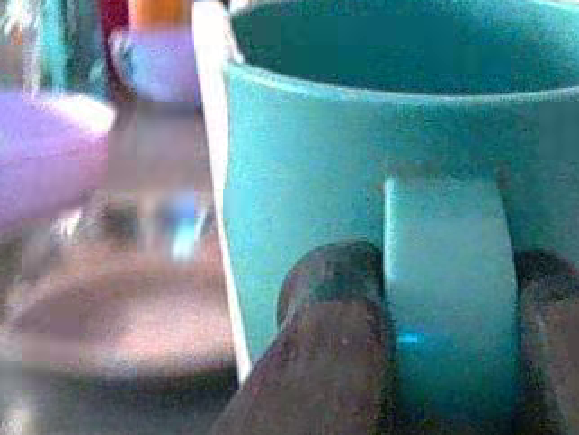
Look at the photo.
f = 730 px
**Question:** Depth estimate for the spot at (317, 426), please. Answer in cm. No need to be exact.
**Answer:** 6

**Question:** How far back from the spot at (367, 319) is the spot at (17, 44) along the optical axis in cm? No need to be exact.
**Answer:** 56

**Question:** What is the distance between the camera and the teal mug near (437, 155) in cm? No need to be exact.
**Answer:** 9

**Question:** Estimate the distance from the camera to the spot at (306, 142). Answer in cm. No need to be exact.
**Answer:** 10

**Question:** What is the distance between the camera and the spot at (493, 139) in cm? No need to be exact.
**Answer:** 9

